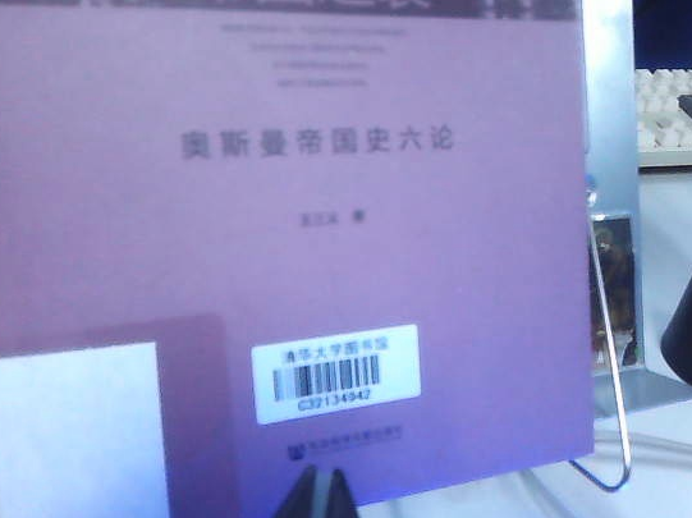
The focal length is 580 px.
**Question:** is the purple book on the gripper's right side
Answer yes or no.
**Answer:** no

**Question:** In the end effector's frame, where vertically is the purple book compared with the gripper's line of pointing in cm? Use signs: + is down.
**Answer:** -3.2

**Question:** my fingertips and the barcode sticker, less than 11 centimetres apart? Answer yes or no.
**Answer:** yes

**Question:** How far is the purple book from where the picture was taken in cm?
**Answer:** 13.2

